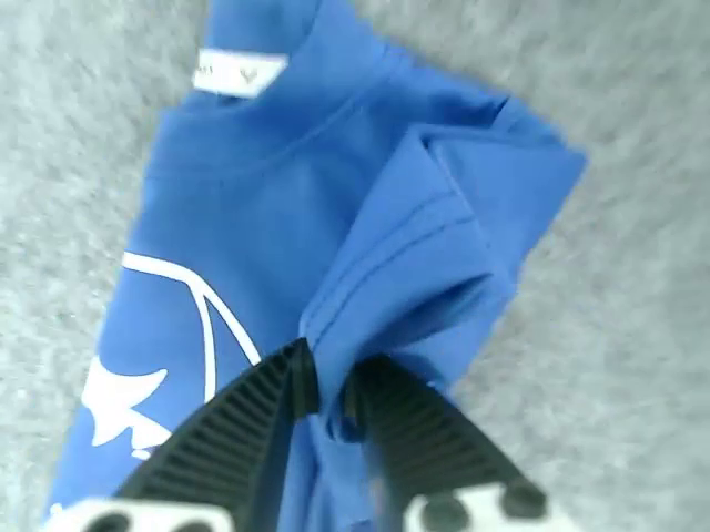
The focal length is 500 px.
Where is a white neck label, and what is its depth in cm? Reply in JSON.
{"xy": [240, 73], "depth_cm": 14.6}
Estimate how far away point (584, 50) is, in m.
0.156
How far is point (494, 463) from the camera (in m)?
0.083
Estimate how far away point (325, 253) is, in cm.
14.9
